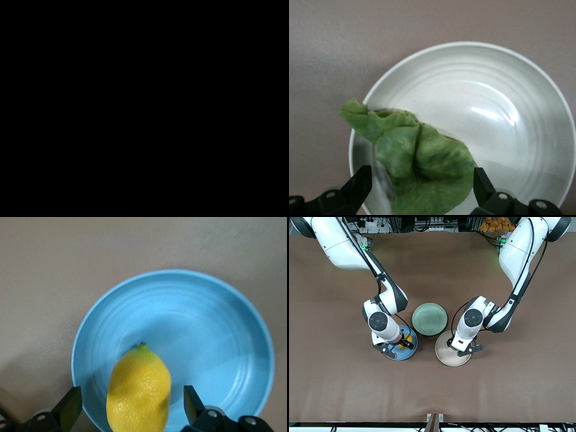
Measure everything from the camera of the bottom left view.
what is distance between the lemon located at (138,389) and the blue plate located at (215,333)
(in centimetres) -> About 9.6cm apart.
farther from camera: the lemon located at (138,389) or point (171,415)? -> Point (171,415) is more distant.
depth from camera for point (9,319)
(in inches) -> 8.0in or so.
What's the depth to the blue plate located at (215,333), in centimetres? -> About 18.0cm from the camera.
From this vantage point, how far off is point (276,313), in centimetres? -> The depth is 18.0cm.
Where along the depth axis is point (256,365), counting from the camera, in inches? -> Its depth is about 6.9in.
